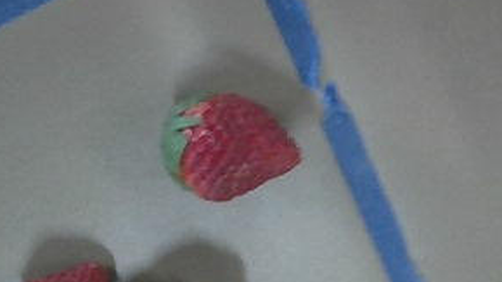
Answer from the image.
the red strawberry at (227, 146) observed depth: 8.7 inches.
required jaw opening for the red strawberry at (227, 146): 1.3 inches.
